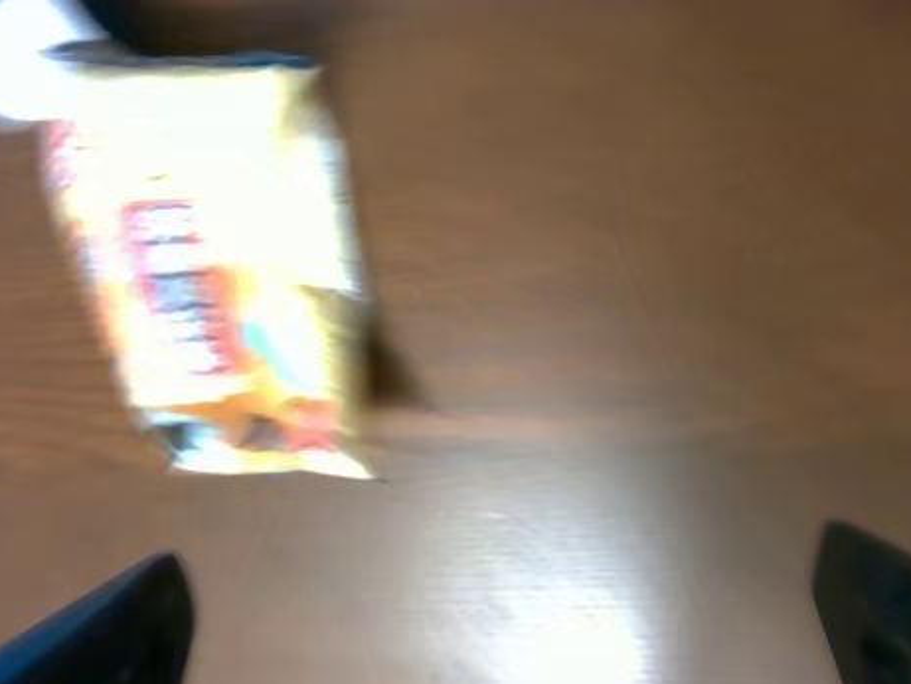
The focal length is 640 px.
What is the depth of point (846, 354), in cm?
26.8
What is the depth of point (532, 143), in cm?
28.5
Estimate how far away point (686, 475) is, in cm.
29.2
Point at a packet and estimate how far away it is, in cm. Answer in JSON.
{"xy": [192, 145], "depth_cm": 27.2}
